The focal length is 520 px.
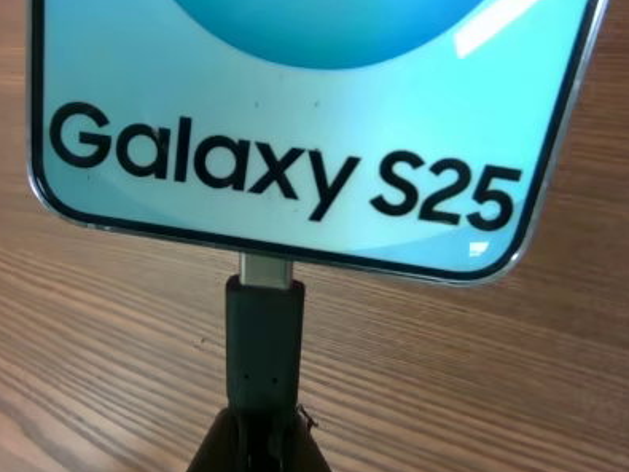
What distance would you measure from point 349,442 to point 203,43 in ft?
0.85

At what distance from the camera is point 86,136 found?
6.6 cm

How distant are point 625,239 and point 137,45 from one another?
0.828 feet

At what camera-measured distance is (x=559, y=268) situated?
260 millimetres

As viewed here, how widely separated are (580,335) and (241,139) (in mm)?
238

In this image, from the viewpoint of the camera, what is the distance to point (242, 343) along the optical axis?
0.08 m

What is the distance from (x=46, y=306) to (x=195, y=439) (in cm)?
15.2

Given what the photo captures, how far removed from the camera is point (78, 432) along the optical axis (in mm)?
343

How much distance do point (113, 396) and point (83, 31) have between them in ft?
1.06

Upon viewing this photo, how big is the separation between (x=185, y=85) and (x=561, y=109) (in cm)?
4.7

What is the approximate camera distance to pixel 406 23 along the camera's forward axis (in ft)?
0.21

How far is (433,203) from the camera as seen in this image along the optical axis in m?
0.07

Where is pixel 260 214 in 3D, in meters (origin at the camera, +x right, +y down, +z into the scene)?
(-0.008, -0.003, 0.070)

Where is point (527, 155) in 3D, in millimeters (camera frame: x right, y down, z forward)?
(26, -10, 68)

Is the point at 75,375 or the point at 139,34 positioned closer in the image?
the point at 139,34

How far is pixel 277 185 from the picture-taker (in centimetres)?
6.9

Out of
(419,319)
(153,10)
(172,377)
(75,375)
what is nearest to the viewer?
(153,10)

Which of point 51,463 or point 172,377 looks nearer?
point 172,377

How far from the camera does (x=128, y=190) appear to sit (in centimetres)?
6.9

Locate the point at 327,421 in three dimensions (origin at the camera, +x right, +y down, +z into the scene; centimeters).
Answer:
(0.6, 10.3, 28.9)

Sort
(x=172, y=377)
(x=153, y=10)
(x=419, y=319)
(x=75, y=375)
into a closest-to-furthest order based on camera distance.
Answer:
(x=153, y=10), (x=419, y=319), (x=172, y=377), (x=75, y=375)

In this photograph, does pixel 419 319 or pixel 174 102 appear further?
pixel 419 319

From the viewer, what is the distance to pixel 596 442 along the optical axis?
24.8 cm
